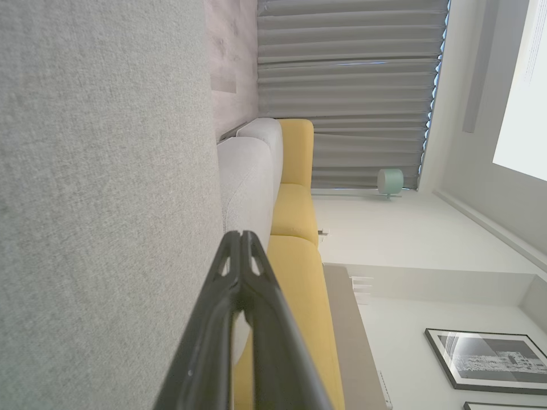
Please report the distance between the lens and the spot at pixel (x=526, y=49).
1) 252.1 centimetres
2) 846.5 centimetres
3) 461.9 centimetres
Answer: 1)
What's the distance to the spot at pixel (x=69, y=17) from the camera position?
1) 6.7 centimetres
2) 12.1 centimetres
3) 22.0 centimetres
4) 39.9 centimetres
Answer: 2)
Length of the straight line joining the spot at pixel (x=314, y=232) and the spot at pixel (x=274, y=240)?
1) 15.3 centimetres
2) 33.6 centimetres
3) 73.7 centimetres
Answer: 2)
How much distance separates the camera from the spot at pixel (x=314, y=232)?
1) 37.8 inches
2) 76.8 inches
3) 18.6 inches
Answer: 2)
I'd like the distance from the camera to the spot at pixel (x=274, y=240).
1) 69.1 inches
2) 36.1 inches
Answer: 1)
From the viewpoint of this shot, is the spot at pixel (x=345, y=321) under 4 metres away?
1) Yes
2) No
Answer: 1)
